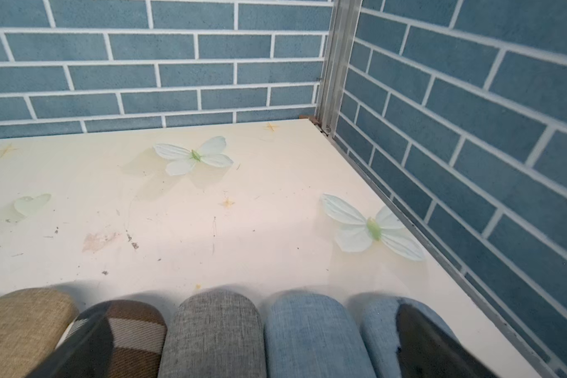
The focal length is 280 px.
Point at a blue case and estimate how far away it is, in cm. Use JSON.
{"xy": [317, 348], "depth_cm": 17.2}
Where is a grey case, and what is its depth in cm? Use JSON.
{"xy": [214, 344], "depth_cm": 17.1}
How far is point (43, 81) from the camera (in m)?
0.420
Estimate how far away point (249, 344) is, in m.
0.174
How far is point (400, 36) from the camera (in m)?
0.392
